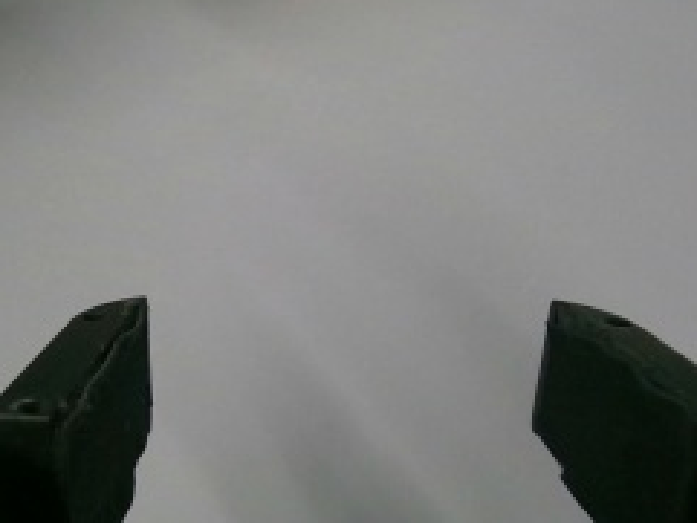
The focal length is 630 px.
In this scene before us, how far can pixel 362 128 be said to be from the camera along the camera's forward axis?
0.801ft

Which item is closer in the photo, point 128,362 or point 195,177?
point 128,362

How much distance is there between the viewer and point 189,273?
208 millimetres

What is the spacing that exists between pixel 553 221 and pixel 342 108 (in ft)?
0.302

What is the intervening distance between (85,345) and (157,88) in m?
0.210

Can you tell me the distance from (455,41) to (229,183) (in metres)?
0.114

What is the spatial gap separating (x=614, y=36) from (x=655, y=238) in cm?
10.2

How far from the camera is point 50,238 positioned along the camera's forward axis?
8.72 inches

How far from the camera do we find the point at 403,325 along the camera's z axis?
0.631ft

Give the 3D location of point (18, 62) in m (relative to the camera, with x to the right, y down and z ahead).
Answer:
(-0.156, -0.095, 0.287)

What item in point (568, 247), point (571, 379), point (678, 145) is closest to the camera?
point (571, 379)

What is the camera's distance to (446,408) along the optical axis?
0.577ft

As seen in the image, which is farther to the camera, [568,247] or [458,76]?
[458,76]

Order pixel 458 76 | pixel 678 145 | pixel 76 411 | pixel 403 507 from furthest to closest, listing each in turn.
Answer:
pixel 458 76
pixel 678 145
pixel 403 507
pixel 76 411

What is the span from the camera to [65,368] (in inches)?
2.96

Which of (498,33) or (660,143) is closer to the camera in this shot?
(660,143)

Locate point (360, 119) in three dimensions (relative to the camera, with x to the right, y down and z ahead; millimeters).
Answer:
(4, -54, 247)

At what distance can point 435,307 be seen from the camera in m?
0.195

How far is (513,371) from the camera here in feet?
0.597

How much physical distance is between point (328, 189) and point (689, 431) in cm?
16.7

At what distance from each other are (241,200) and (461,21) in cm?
12.9

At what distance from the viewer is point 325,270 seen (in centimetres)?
20.6

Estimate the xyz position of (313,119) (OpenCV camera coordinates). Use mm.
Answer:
(-14, -55, 248)
